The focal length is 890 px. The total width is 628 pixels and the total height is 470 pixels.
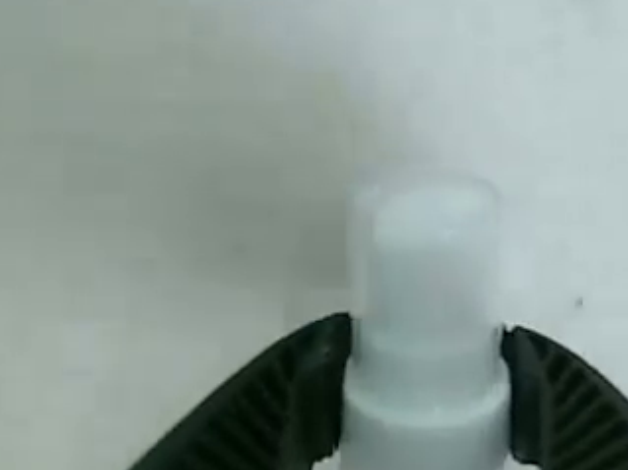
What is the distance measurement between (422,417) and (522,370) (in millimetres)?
16

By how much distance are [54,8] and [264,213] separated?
42 mm

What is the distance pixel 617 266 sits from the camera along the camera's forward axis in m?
0.14

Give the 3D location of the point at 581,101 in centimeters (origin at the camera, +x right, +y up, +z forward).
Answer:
(4.0, 2.0, 12.9)

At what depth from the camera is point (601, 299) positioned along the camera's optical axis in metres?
0.14

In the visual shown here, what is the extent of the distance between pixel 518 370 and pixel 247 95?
0.190 feet

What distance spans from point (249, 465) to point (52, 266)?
6.8cm

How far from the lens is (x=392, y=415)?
0.403 ft

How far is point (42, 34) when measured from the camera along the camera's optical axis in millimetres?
140

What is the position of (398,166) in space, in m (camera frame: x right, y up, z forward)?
(0.013, 0.011, 0.139)

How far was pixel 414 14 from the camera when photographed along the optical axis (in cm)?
12.8

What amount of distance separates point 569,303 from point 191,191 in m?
0.06

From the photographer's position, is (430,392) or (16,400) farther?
(16,400)

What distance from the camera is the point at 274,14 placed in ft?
0.43

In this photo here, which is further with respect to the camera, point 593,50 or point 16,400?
point 16,400

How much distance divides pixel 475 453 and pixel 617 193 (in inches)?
1.82

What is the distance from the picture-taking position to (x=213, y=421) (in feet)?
0.37

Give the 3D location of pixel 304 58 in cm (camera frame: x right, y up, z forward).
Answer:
(-0.1, 2.6, 13.4)

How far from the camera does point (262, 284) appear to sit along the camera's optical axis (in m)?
0.15

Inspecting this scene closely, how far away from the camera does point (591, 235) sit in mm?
137
